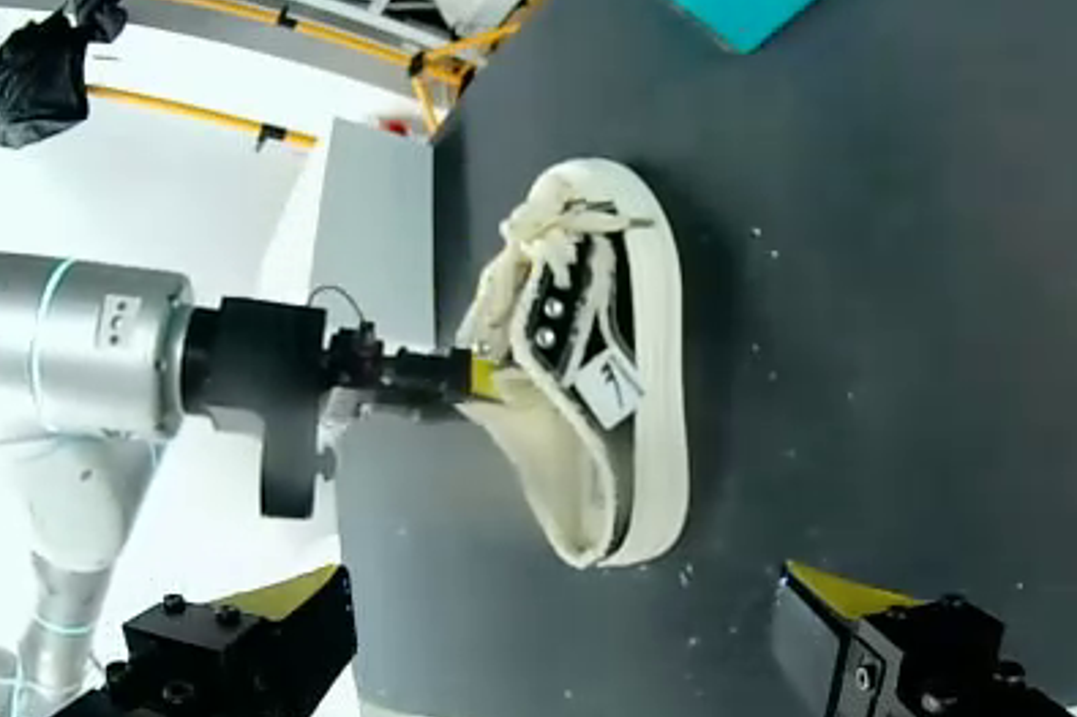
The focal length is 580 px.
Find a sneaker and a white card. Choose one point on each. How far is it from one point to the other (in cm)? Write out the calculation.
Sneaker: at (573, 314), depth ≈ 31.3 cm
White card: at (609, 388), depth ≈ 30.4 cm
Offset in the image plane ≈ 4.4 cm
Depth offset = 31.3 − 30.4 = 0.9 cm
Distance = √(offset in the image plane² + depth offset²) = √(4.4² + 0.9²) = 4.5 cm
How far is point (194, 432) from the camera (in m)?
1.38
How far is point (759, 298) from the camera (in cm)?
29.2
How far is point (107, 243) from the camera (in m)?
1.35
